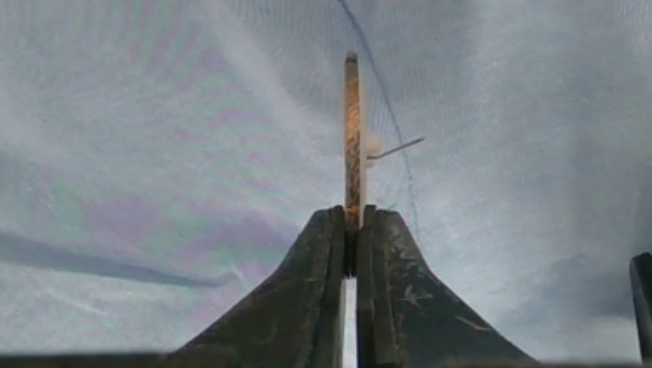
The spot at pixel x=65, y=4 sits 18 cm from the camera.
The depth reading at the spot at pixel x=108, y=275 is 20 cm.
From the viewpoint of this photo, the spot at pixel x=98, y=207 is 20 cm away.
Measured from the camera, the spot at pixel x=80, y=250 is 20 cm away.
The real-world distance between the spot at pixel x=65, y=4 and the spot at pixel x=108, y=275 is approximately 7 cm.
